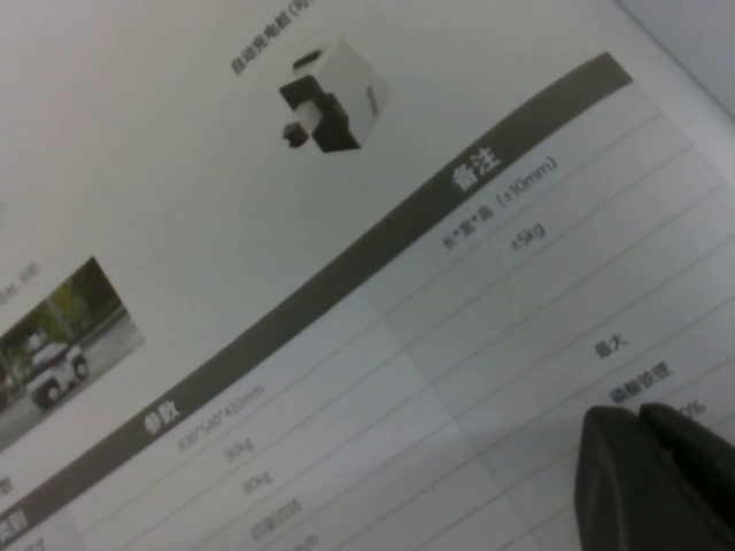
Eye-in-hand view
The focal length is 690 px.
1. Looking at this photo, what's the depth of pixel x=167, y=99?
Approx. 15.9 cm.
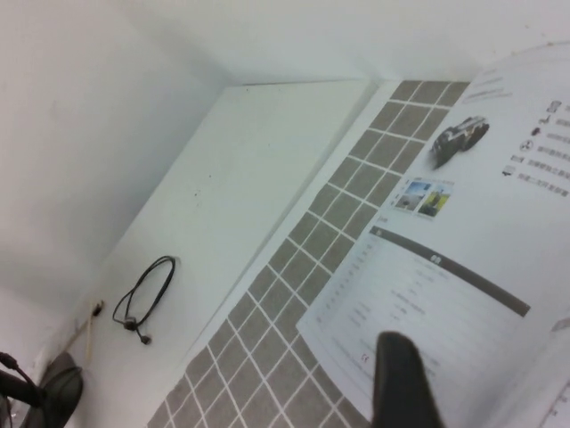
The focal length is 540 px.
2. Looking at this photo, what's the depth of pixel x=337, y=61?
Approx. 66.4 cm.
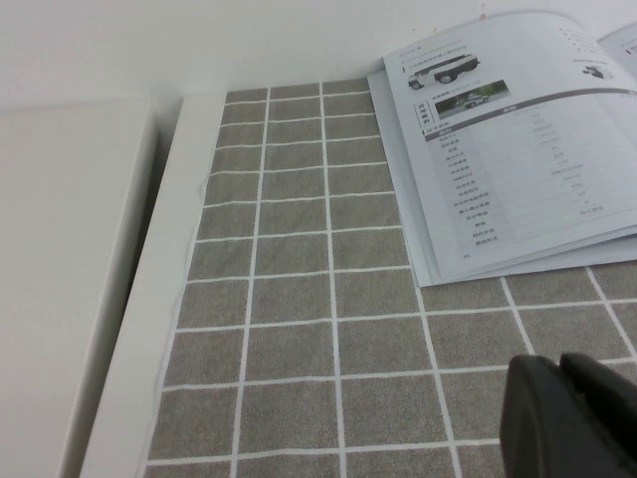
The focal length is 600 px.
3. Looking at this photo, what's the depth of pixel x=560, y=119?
Approx. 42.2 cm.
